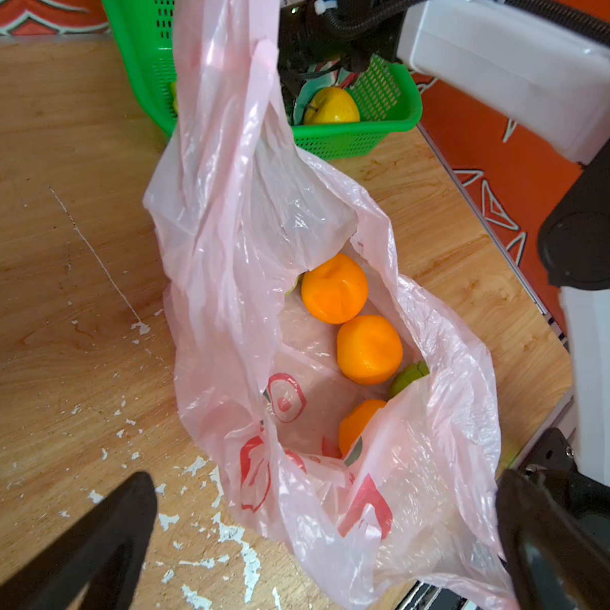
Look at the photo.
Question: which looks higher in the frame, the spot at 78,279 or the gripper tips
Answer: The spot at 78,279.

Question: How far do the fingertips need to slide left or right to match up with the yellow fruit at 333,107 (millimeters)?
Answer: Right: 18 millimeters.

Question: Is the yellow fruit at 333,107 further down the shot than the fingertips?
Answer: No.

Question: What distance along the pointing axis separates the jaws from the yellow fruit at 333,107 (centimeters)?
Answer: 43.2 centimeters.

